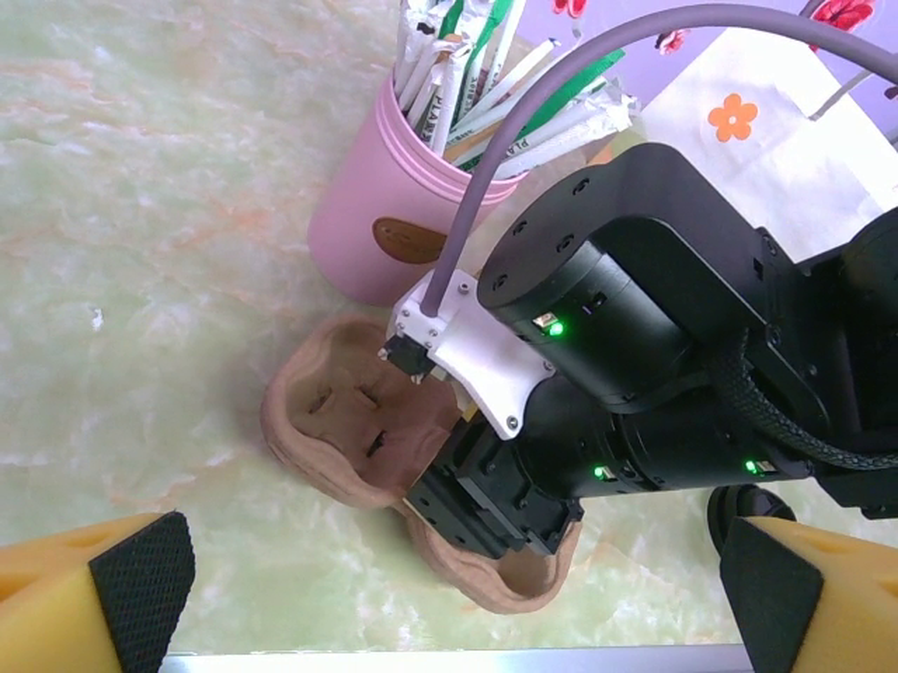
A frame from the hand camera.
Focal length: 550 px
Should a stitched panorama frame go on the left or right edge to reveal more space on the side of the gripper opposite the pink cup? right
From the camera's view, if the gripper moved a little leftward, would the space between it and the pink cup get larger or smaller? smaller
